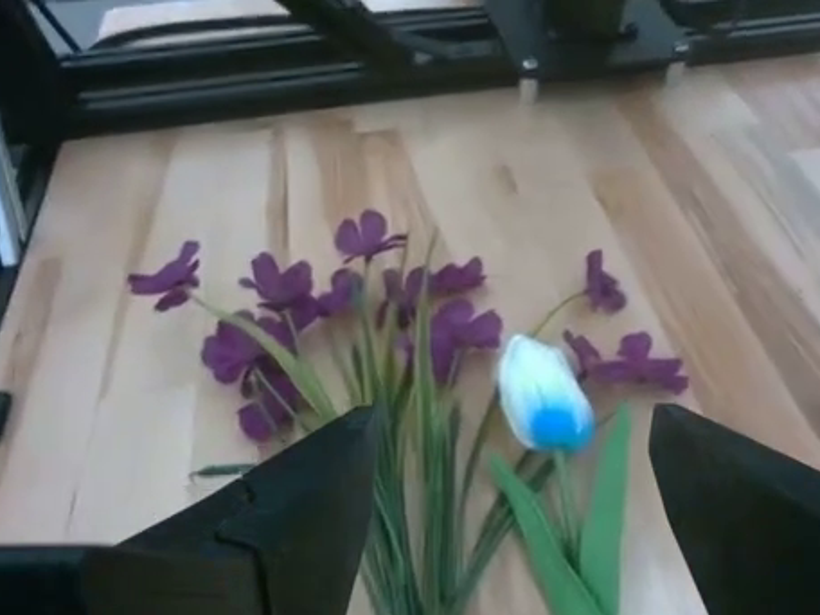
1. Do you know how wide the white-blue tulip is? Use a full sentence.
The physical width of the white-blue tulip comes out to 3.0 centimeters.
2. What is the real-world size of the white-blue tulip at its longest? Use a full sentence.
Tip to tip, the white-blue tulip measures about 5.1 centimeters.
3. Taking depth into account, what's the distance between the bloom at pixel column 364, row 241 and the white-blue tulip at pixel column 543, row 401? Use a full sentence.
In the real scene, the bloom at pixel column 364, row 241 and the white-blue tulip at pixel column 543, row 401 are separated by 14.3 centimeters, point to point.
4. Tell me the distance from the camera to the white-blue tulip. Use a full sentence.
By my estimate, the white-blue tulip is 22.7 centimeters from the camera.
